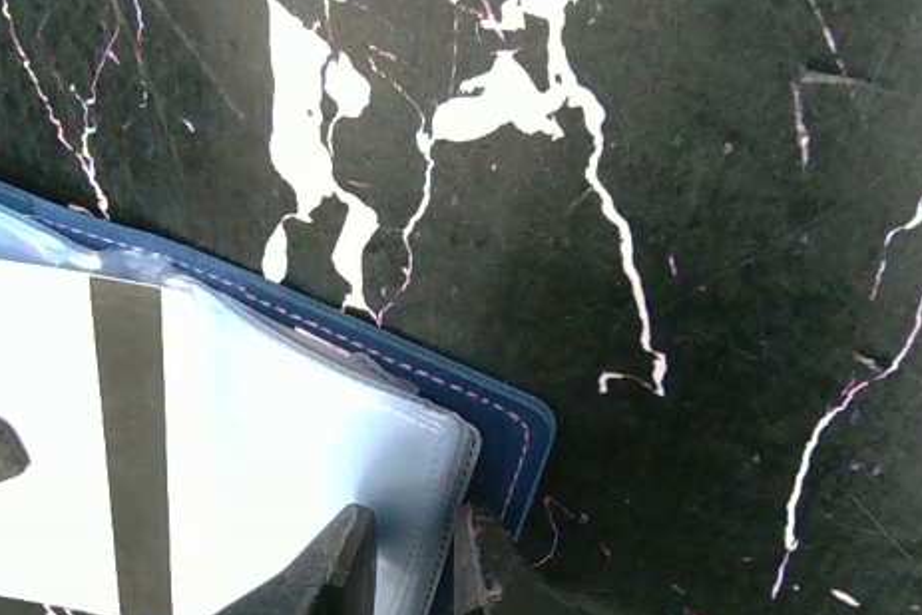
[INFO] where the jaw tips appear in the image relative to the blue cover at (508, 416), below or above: Below.
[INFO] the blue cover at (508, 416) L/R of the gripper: Right.
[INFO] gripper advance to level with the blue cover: 0.8 cm.
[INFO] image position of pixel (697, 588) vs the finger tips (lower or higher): Lower.
